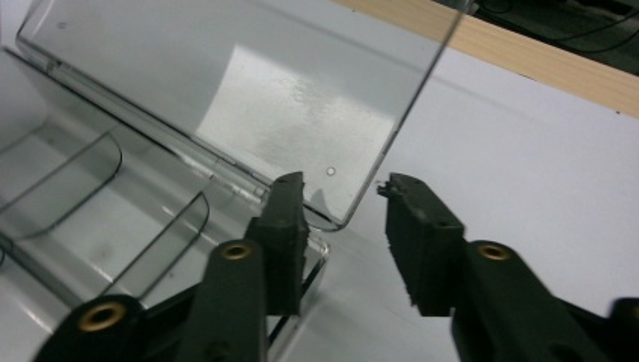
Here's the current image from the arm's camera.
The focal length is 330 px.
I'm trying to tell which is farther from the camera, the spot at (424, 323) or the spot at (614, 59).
the spot at (614, 59)
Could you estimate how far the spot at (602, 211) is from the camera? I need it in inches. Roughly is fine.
7 inches
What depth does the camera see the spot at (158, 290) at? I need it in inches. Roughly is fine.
5 inches
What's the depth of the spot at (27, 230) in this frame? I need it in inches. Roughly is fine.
6 inches
